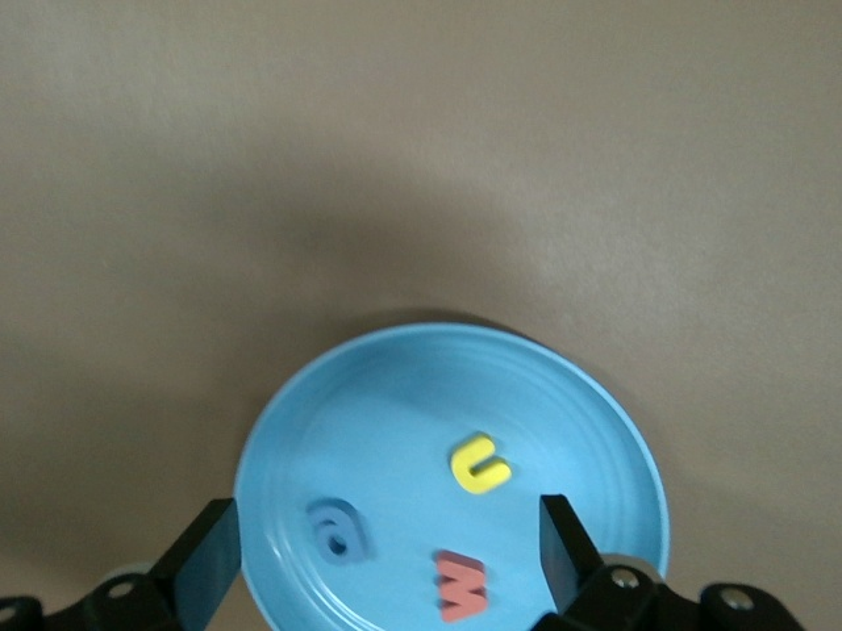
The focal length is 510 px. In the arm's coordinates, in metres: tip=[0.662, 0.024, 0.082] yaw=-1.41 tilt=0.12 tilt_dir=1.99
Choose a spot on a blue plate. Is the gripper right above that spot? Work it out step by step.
Blue plate: at (395, 393)
Going straight down, the gripper lands at: (418, 418)
Offset right in the picture ≈ -0.010 m
Offset up in the picture ≈ 0.013 m
Picture right, in the arm's axes = (cos(yaw), sin(yaw)) = (cos(-1.41), sin(-1.41)) = (0.160, -0.987)
Picture up, in the arm's axes = (-sin(yaw), cos(yaw)) = (0.987, 0.160)
Move = offset right × picture right + offset up × picture up = -0.010 × (0.160, -0.987) + 0.013 × (0.987, 0.160) = (0.011, 0.012) m
New position = tip + move = (0.662, 0.024) + (0.011, 0.012) = (0.673, 0.036) m
Distance to move = √(0.011² + 0.012²) = 0.016 m
Lined up (within 0.02 m)? 0.016 < 0.02, so yes
